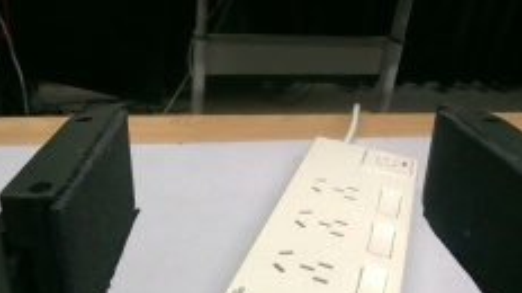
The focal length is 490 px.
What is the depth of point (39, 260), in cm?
7.7
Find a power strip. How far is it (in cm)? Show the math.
Position in the image: (331, 253)
Edges: (262, 232), (401, 284)
Size in the image = √((401 - 262)² + (284 - 232)²) = 148 px
Actual size ≈ 8.4 cm
Depth = focal length × actual size / size in the image = 490 × 8.4 / 148 = 27.8 cm
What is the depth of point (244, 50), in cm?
183.2
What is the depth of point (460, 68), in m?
2.548
